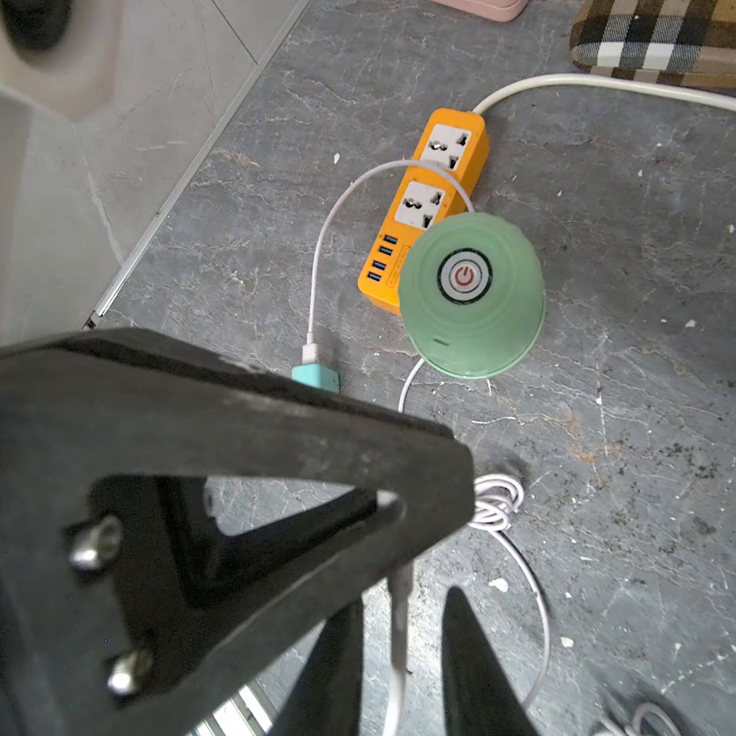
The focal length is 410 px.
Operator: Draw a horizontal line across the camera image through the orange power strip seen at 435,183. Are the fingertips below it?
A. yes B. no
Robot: A.
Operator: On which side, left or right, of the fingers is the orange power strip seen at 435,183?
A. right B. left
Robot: A.
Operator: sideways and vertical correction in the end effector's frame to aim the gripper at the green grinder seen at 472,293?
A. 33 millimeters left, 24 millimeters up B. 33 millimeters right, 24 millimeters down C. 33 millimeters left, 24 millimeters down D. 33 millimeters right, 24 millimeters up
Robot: D.
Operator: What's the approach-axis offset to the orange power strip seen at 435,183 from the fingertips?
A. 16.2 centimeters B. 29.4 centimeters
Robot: B.
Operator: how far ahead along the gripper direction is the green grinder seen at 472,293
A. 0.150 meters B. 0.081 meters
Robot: A.
